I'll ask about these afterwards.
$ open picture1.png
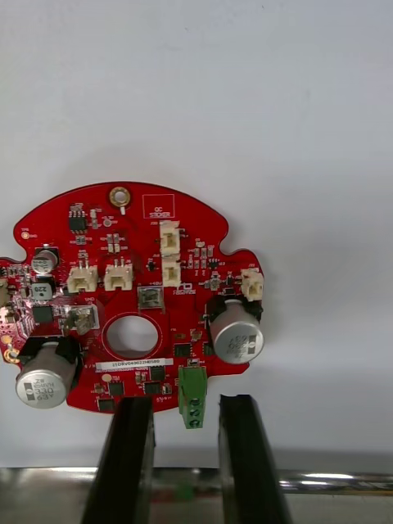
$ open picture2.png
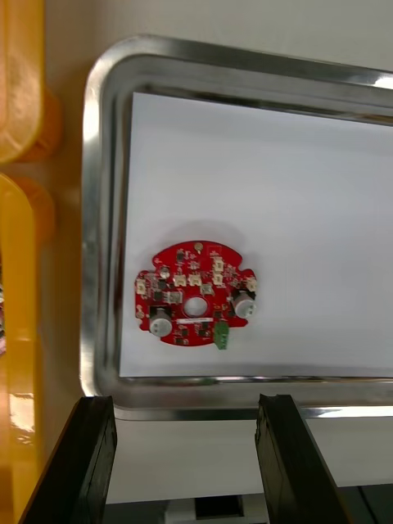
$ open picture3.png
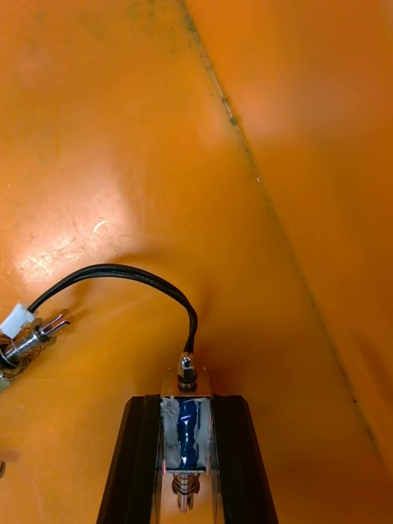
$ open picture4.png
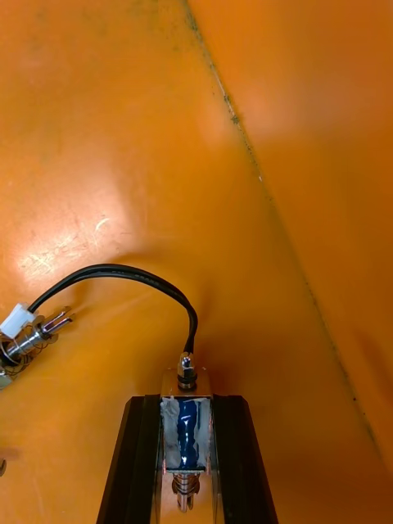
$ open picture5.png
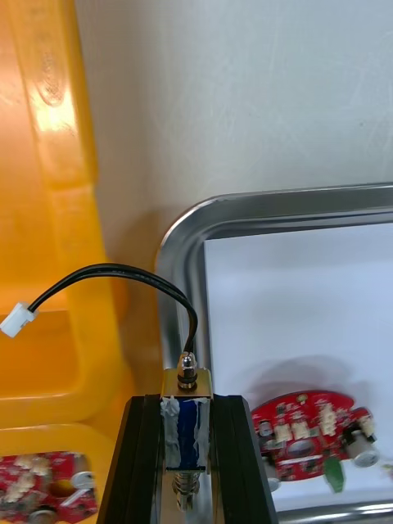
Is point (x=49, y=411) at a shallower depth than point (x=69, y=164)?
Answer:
no
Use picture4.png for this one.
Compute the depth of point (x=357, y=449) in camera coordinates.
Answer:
12.0 cm
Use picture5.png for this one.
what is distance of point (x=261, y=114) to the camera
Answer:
16.3 cm
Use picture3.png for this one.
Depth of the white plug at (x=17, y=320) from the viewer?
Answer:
10.4 cm
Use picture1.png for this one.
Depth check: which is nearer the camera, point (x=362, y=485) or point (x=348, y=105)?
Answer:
point (x=348, y=105)
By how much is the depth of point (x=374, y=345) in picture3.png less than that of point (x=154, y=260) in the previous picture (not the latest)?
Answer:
2.7 cm
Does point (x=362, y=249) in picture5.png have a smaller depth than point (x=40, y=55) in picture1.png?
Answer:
no
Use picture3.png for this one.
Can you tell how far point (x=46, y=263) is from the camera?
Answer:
10.6 cm
